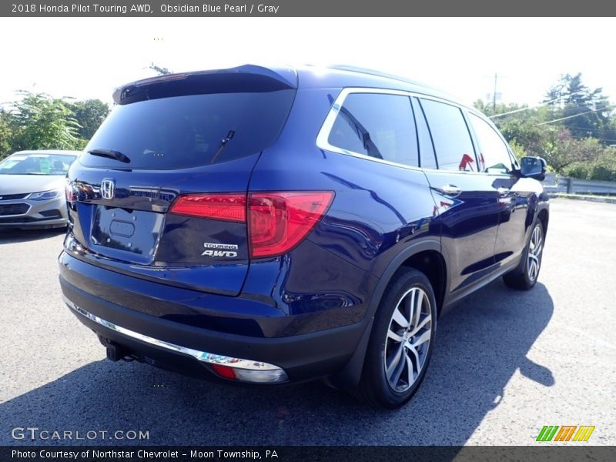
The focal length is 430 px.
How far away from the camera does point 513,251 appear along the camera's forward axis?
13.2 feet

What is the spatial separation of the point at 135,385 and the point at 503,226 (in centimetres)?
302

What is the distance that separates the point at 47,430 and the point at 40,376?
2.11 ft

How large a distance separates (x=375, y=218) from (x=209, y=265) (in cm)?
80

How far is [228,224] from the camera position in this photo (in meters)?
1.75

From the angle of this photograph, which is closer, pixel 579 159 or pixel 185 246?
pixel 185 246

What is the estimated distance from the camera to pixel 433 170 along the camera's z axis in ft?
8.86

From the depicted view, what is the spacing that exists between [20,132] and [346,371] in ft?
68.8

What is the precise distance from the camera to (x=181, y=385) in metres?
2.64

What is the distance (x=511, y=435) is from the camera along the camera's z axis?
2258 mm

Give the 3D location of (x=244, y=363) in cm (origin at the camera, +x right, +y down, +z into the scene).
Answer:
(-26, 54, 176)

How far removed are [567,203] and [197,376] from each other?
58.2 feet

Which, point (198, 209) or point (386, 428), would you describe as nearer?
point (198, 209)

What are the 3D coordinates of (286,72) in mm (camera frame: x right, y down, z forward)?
(-102, -737, 2012)

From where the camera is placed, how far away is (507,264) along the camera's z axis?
13.0 feet

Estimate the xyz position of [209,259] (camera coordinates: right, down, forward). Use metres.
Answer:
(-0.41, 0.12, 1.78)

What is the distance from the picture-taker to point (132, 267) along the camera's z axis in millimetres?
1965

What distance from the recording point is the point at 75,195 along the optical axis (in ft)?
7.75

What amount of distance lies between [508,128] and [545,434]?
54.9 metres

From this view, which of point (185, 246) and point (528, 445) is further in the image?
point (528, 445)

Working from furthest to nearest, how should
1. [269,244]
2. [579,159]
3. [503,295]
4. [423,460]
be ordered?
[579,159] > [503,295] > [423,460] > [269,244]

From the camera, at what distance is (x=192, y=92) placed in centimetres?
215

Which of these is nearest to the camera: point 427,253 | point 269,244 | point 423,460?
point 269,244
